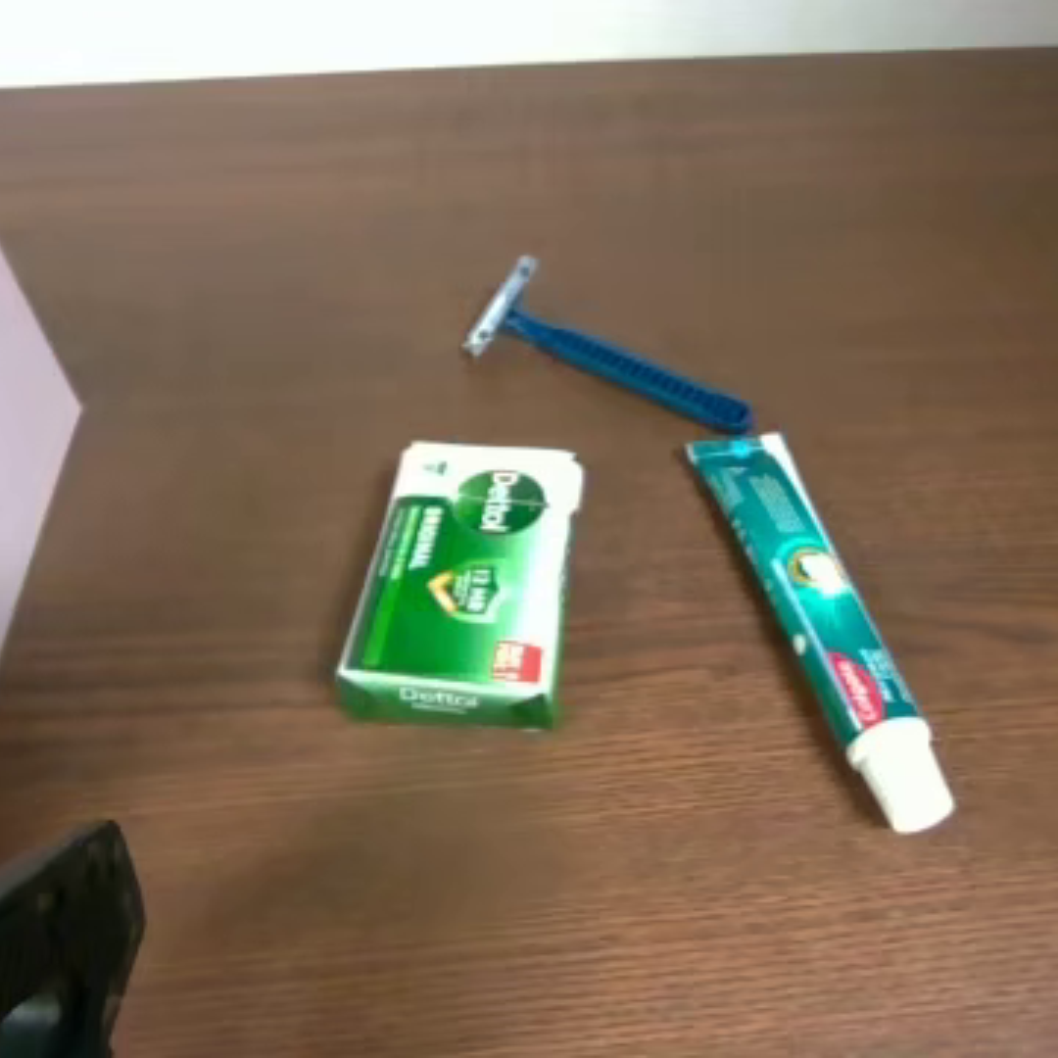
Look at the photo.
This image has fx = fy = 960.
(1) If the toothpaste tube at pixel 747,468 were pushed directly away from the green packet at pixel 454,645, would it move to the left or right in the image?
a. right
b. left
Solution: a
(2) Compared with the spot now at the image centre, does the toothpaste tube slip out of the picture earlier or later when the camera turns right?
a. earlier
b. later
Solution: b
